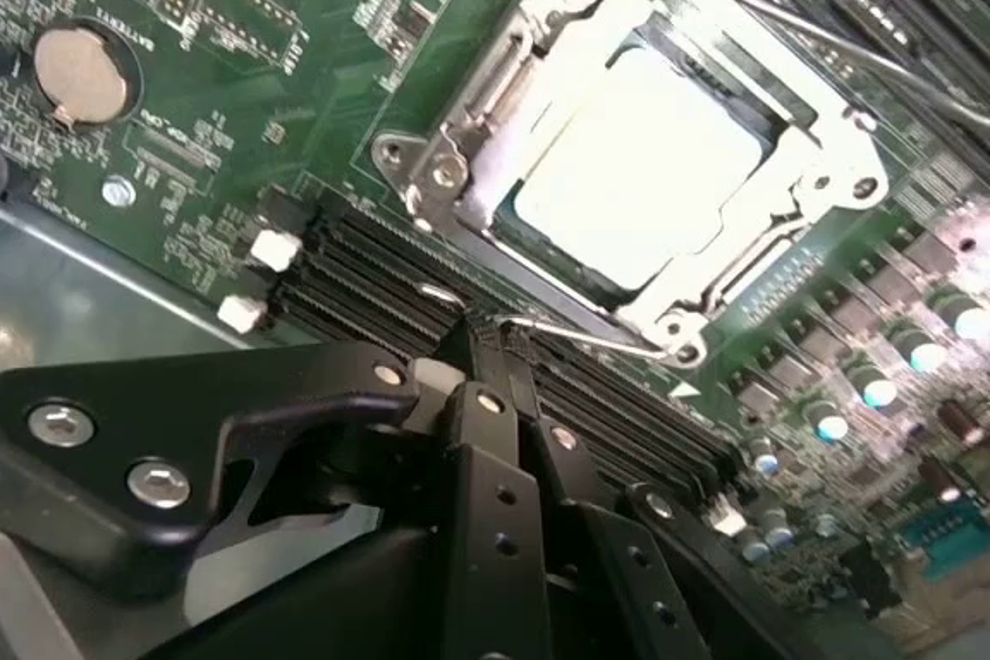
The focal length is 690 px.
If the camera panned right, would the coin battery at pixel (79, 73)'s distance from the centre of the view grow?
yes
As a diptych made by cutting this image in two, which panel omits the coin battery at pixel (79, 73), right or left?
right
